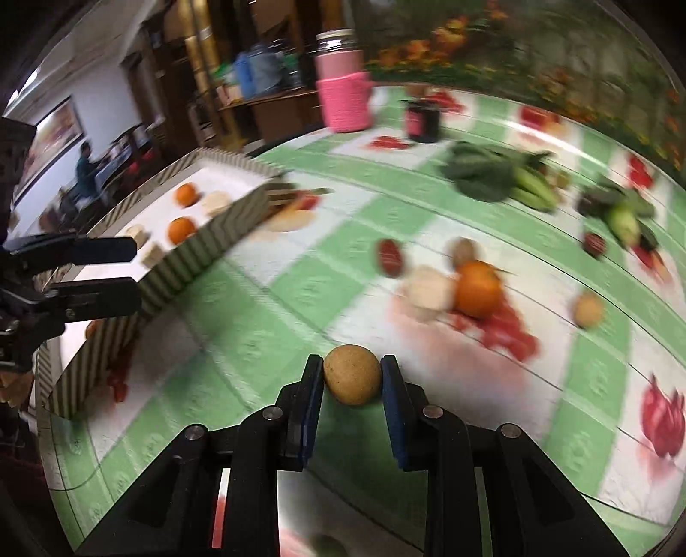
Q1. how far between pixel (278, 297) and the small round tan-brown fruit at pixel (352, 374)
Measure in inches.
A1. 3.5 in.

Q2. i need the depth for the counter at pixel (266, 343)
Measure in inches.
A2. 5.9 in.

Q3. What's the depth of the small round tan-brown fruit at pixel (352, 374) in this frame, in inches?
A3. 4.1 in.

Q4. How far is pixel (550, 255) beyond pixel (482, 451) as seen from the camera, in inches?
A4. 4.1 in.

Q5. depth from camera for pixel (371, 100)
Measure in inches.
A5. 18.1 in.

Q6. farther from camera: pixel (234, 320) than pixel (166, 142)? Answer yes or no.
A6. No.

